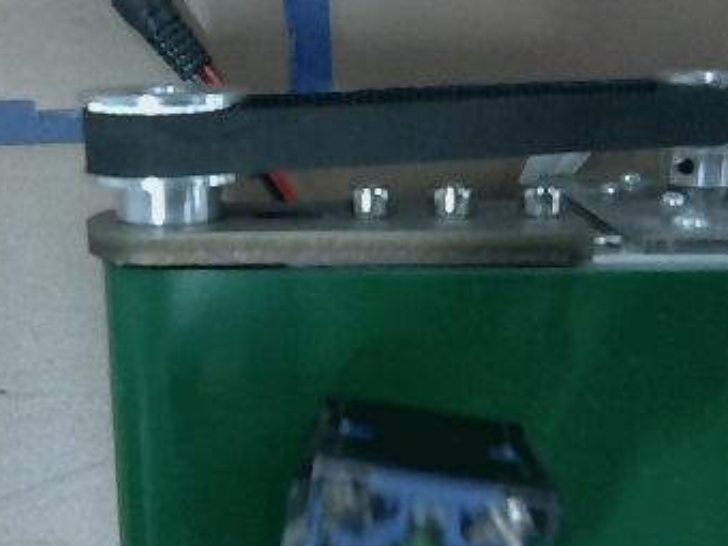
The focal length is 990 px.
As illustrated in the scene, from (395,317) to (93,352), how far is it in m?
0.10

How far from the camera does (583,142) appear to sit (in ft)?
0.58

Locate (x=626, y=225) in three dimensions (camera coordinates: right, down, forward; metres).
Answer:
(0.045, -0.008, 0.171)

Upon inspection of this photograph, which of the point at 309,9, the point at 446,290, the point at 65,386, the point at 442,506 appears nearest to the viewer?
the point at 442,506

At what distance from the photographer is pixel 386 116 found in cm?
16.3

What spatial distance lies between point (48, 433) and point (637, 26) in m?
0.17

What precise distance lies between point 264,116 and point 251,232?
0.02 meters

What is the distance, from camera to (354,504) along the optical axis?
0.14m

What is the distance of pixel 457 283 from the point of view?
0.16 meters

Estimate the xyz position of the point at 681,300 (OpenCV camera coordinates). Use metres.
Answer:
(0.052, 0.005, 0.164)

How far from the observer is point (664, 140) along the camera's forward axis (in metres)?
0.18

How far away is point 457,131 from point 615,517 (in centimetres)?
7.2

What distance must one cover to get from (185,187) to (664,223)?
0.08 meters

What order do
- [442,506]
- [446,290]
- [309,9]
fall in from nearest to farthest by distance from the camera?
[442,506], [446,290], [309,9]

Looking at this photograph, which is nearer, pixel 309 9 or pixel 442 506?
pixel 442 506

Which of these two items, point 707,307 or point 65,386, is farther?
point 65,386

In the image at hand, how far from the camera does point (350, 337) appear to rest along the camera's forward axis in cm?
16.2

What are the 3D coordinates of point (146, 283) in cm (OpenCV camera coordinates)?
(-3.5, 0.2, 15.8)

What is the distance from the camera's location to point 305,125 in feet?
0.52

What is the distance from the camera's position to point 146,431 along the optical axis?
0.17 meters

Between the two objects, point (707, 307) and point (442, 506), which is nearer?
point (442, 506)

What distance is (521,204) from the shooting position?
0.17 meters
